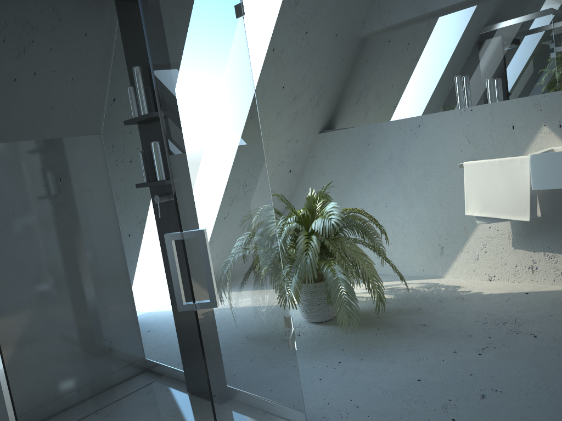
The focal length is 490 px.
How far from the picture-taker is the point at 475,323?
2.75 metres

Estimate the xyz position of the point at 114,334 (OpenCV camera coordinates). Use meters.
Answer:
(-0.92, 0.69, 2.70)

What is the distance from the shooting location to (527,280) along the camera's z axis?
10.7ft

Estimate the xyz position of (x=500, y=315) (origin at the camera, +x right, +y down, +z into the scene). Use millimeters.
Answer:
(1266, 607, 2810)

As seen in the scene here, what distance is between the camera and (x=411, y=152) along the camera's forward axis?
365cm

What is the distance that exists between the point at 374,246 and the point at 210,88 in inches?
87.1

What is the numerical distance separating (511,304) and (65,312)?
2546mm

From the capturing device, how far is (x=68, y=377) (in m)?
2.51

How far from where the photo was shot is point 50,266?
2.46 metres

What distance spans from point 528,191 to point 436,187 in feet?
2.35

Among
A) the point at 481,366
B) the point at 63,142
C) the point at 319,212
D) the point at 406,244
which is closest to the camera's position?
the point at 481,366

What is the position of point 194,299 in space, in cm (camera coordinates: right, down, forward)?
(-16, 17, 90)

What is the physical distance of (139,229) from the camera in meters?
2.59

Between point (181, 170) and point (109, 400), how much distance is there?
204 centimetres

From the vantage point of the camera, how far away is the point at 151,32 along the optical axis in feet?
2.84

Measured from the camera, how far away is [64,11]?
7.11 ft

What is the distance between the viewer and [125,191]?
2.61 metres

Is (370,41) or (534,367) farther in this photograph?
(370,41)

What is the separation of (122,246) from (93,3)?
4.14 feet

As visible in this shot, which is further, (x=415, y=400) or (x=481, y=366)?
(x=481, y=366)

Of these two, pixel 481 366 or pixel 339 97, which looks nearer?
pixel 481 366

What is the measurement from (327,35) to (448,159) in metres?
1.25

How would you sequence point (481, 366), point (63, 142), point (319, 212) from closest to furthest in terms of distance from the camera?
point (481, 366) → point (63, 142) → point (319, 212)
